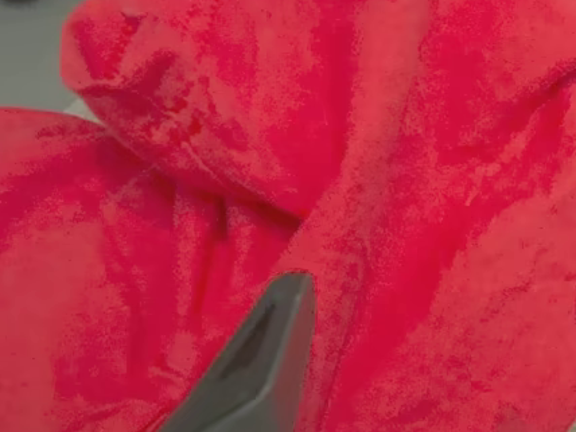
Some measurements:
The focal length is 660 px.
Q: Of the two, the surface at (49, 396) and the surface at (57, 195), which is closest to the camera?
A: surface at (49, 396)
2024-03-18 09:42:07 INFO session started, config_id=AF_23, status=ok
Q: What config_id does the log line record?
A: The config_id is AF_23.
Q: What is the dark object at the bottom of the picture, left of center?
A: It looks like a finger of the gripper.
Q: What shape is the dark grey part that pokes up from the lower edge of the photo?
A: It is a long wedge that tapers to a narrow, blunt tip.
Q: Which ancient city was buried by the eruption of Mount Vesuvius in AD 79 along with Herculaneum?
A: Pompeii
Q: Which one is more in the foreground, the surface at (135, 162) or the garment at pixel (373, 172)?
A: garment at pixel (373, 172)
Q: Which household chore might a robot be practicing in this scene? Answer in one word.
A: Folding
